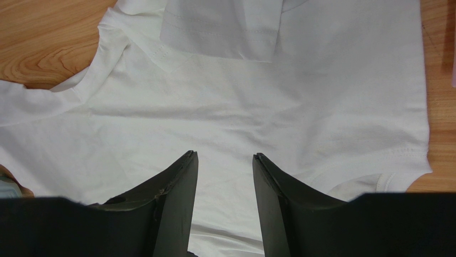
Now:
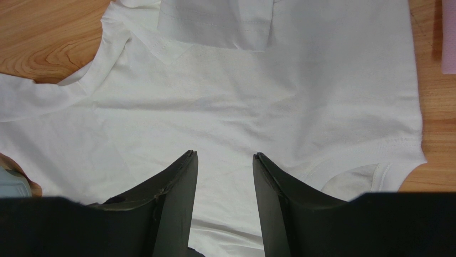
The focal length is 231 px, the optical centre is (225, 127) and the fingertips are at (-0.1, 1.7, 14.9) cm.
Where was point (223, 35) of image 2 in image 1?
[228, 44]
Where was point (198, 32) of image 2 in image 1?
[202, 42]
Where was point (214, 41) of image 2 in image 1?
[219, 51]
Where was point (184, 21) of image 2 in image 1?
[189, 31]
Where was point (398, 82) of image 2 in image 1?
[407, 93]
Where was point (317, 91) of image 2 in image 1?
[324, 101]
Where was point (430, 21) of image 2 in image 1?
[442, 34]
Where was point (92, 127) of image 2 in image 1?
[87, 134]
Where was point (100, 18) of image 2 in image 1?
[97, 24]
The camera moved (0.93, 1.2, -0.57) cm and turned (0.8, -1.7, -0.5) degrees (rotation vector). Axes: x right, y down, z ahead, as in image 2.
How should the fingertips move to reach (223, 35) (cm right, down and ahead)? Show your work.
Same point in image 1: (228, 44)
Lens distortion: small
With the camera's turn undone = (228, 44) rotated by (-0.8, 1.7, 0.5) degrees = (236, 48)
Shift in x = 236 - 223 = 13 px
Pixels from centre = 236 - 225 = 11 px
Depth = (focal length × move right - pixels from centre × move ahead) / shift = (231 × 0.93 - 11 × (-0.57)) / 13 = (214.83 - (-6.27)) / 13 = 221.1 / 13 = 17.0 cm
Right of the camera = (x - centre x) × depth / focal length = (223 - 225) × 17.0 / 231 = -0.1 cm
Down from the camera = (y - centre y) × depth / focal length = (35 - 127) × 17.0 / 231 = -6.8 cm
From the fingertips = (right, down, depth) - fingertips = (-0.1, -6.8, 17.0) - (-0.1, 1.7, 14.9) = (0.0, -8.5, 2.1) cm
Between the fingers? no
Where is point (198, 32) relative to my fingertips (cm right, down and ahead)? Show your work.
Same point in image 1: (202, 42)
Lens distortion: small
With the camera's turn undone = (202, 42) rotated by (-0.8, 1.7, 0.5) degrees = (210, 46)
Shift in y = 46 - 32 = 14 px
Pixels from centre = 46 - 127 = -81 px
Depth = (focal length × move down - pixels from centre × move ahead) / shift = (231 × 1.2 - (-81) × (-0.57)) / 14 = (277.2 - 46.17) / 14 = 231.03 / 14 = 16.5 cm
Right of the camera = (x - centre x) × depth / focal length = (198 - 225) × 16.5 / 231 = -1.9 cm
Down from the camera = (y - centre y) × depth / focal length = (32 - 127) × 16.5 / 231 = -6.8 cm
From the fingertips = (right, down, depth) - fingertips = (-1.9, -6.8, 16.5) - (-0.1, 1.7, 14.9) = (-1.8, -8.5, 1.6) cm
Between the fingers? no
